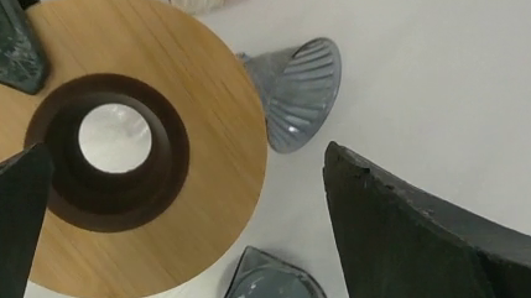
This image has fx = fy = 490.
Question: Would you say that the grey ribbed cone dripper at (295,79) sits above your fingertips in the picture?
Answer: Yes.

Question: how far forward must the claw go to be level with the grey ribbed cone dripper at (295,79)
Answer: Approx. 19.9 cm.

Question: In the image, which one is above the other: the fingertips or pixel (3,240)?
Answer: In the image, the fingertips are above pixel (3,240).

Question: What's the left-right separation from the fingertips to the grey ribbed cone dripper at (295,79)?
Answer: 8.7 cm to the right, approximately.

